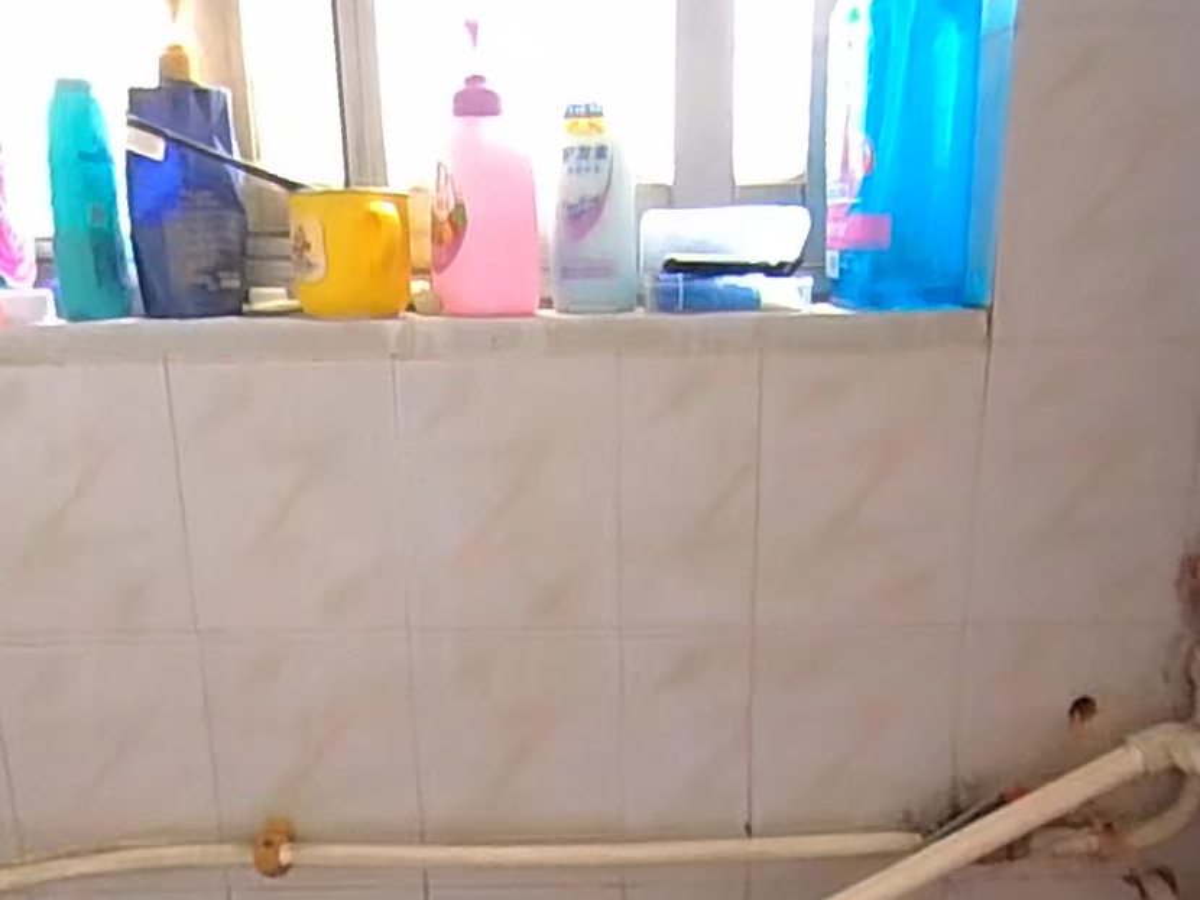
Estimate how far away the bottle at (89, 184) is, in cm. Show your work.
Endpoints: (78, 78), (97, 320)
Real size ~ 16.7 cm
Size in the image = sqrt((97 - 78)**2 + (320 - 78)**2) = 243 px
Focal length ~ 980 px
Distance from the camera = focal length * real size / size in the image = 980 * 16.7 / 243 = 67.3 cm
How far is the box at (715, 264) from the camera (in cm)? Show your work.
Endpoints: (639, 259), (804, 254)
Real size ~ 11.5 cm
Size in the image = sqrt((804 - 639)**2 + (259 - 254)**2) = 165 px
Distance from the camera = focal length * real size / size in the image = 980 * 11.5 / 165 = 68.3 cm
